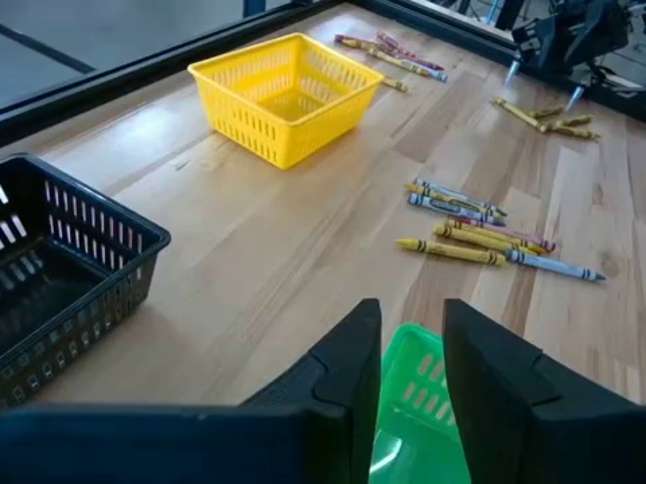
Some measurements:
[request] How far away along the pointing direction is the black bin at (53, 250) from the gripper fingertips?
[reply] roughly 155mm
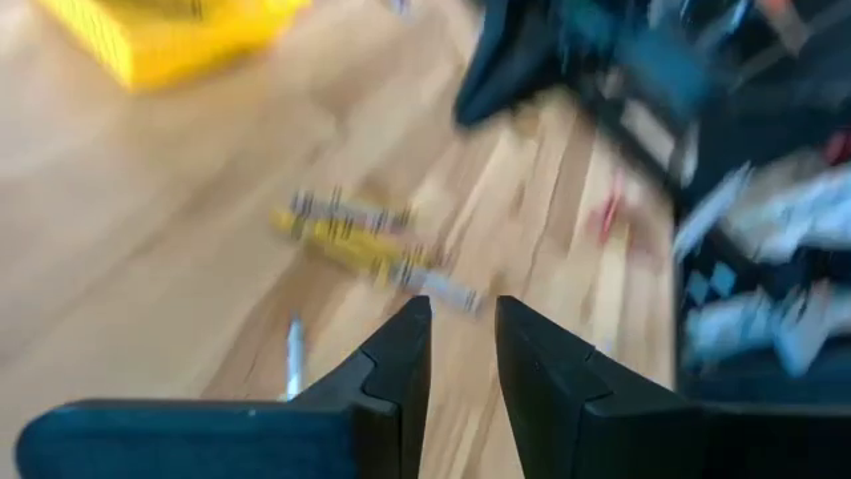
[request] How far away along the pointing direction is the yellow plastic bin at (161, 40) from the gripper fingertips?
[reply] roughly 168mm
